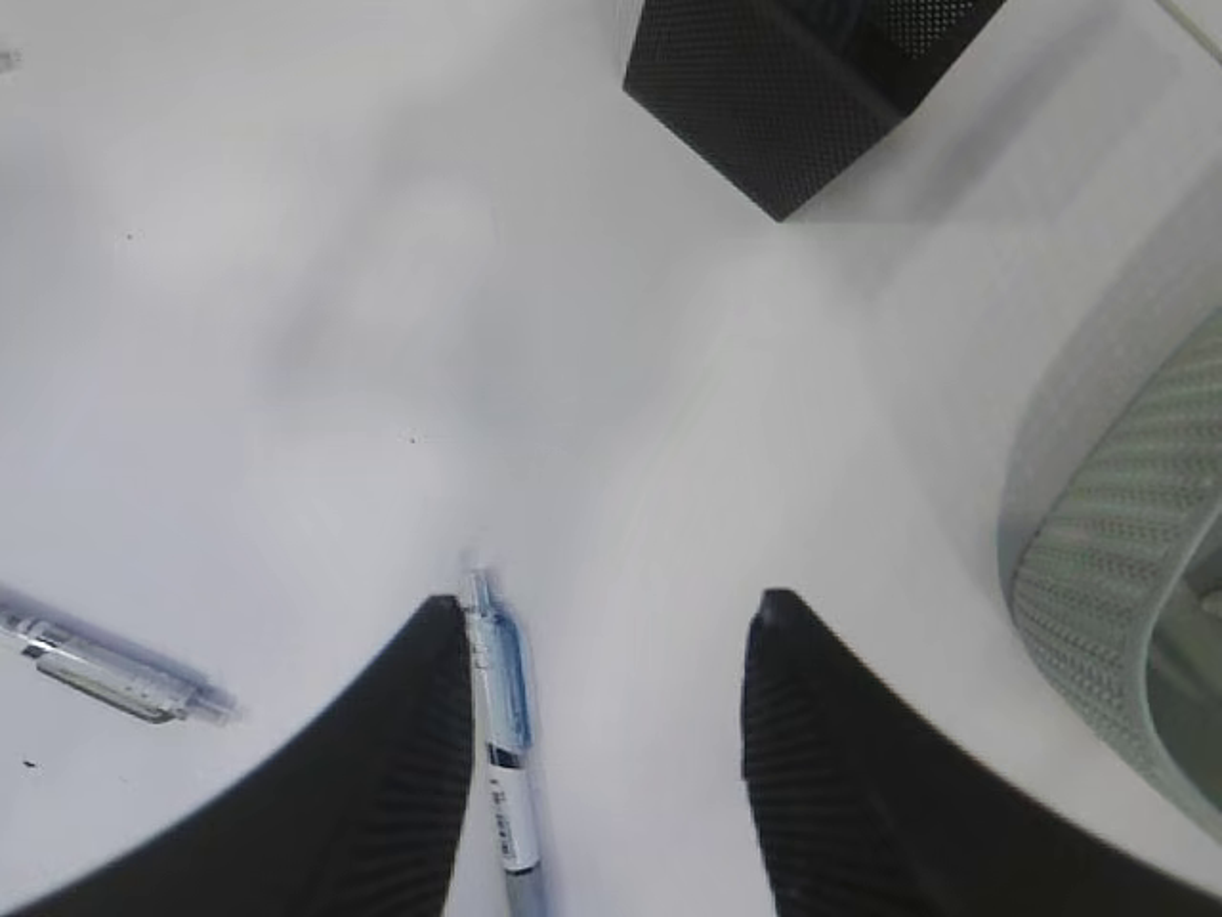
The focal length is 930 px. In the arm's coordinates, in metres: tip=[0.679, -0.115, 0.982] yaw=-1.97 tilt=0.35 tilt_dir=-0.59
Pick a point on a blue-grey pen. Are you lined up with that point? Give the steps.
Blue-grey pen: pixel (503, 736)
Spot straight below the gripper: (556, 450)
Offset right in the picture ≈ -0.019 m
Offset up in the picture ≈ -0.092 m
Picture right, in the arm's axes = (cos(yaw), sin(yaw)) = (cos(-1.97), sin(-1.97)) = (-0.389, -0.921)
Picture up, in the arm's axes = (-sin(yaw), cos(yaw)) = (0.921, -0.389)
Move = offset right · picture right + offset up · picture up = -0.019 · (-0.389, -0.921) + (-0.092) · (0.921, -0.389) = (-0.077, 0.053) m
New position = tip + move = (0.679, -0.115) + (-0.077, 0.053) = (0.602, -0.062) m
Distance to move = √((-0.077)² + 0.053²) = 0.093 m
Lined up (within 0.02 m)? 0.093 ≥ 0.02, so no
